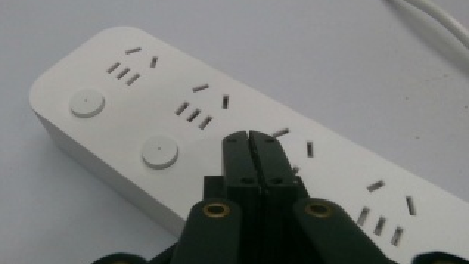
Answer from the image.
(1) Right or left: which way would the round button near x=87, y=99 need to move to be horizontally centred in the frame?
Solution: right
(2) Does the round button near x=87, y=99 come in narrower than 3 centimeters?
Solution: yes
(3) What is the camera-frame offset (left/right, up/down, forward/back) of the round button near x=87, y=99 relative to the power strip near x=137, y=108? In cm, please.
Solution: left 2.2 centimeters; up 0.4 centimeters; back 0.0 centimeters
